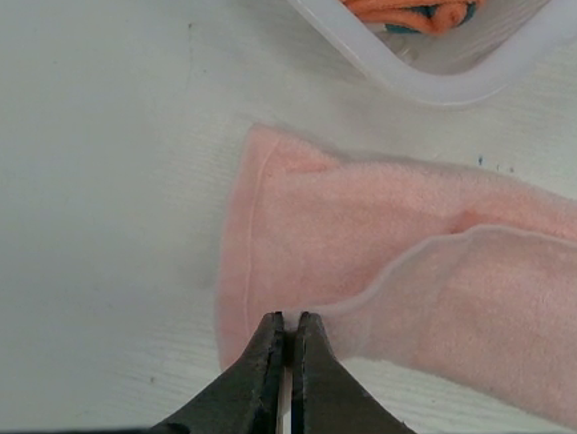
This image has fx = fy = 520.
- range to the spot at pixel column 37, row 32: 316 millimeters.
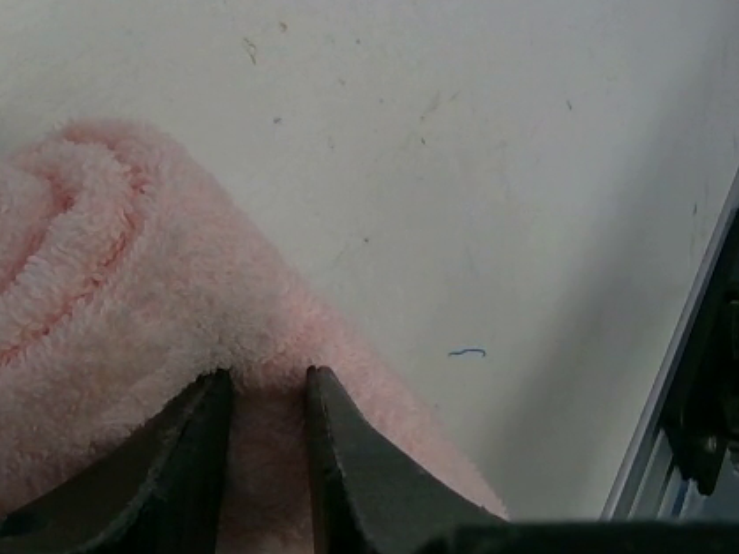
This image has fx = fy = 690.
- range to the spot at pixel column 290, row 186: 193 millimeters.
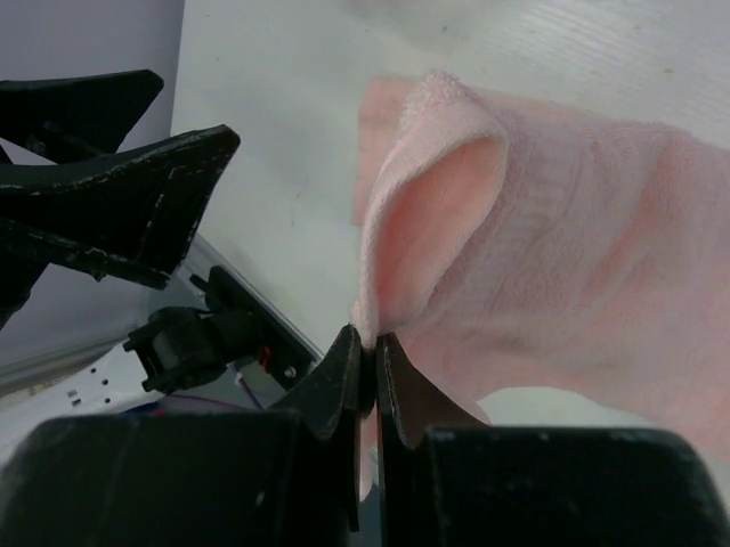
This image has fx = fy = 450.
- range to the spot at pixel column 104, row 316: 768 millimeters.
